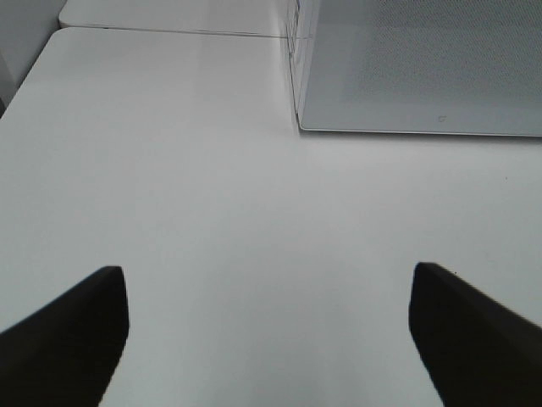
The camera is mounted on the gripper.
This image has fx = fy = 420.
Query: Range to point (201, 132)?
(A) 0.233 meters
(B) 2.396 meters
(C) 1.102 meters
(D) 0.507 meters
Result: D
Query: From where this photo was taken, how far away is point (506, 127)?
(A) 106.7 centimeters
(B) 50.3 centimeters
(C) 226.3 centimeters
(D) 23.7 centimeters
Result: B
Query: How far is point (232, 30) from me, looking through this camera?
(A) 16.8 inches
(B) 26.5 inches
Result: B
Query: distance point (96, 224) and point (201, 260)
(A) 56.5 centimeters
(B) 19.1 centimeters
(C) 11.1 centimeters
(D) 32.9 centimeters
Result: C
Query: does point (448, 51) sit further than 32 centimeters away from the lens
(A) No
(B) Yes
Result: B
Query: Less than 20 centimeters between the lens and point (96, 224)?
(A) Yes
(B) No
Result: B
